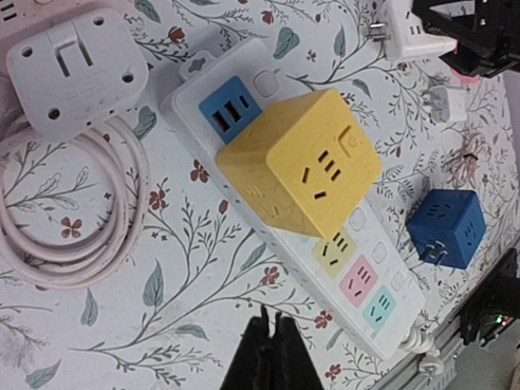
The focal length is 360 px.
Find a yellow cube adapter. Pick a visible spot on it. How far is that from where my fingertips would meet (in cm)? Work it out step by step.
Where the fingertips would meet: pixel (272, 330), depth ~ 9.4 cm
Yellow cube adapter: pixel (305, 163), depth ~ 17.2 cm
Ahead = object depth - fingertip depth = 17.2 - 9.4 = 7.8 cm
Right of the fingertips ~ 1.6 cm
Down from the fingertips ~ -4.4 cm
Total distance = sqrt(ahead**2 + right**2 + down**2) = sqrt(7.8**2 + 1.6**2 + (-4.4)**2) = 9.1 cm
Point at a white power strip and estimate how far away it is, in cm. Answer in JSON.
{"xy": [377, 315], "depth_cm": 27.9}
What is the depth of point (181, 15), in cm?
23.3
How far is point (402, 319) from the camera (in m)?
0.297
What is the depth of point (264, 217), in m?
0.211
